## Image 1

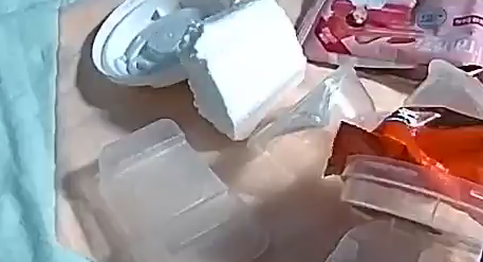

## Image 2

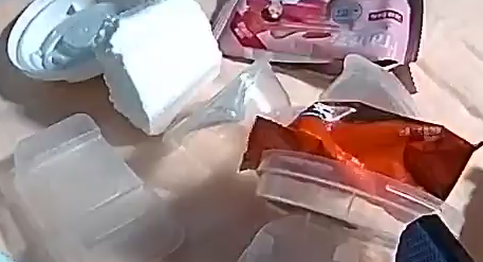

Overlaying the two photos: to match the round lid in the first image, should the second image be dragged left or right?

right

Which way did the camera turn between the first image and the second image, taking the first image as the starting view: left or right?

right

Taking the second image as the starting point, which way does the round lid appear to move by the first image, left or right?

right

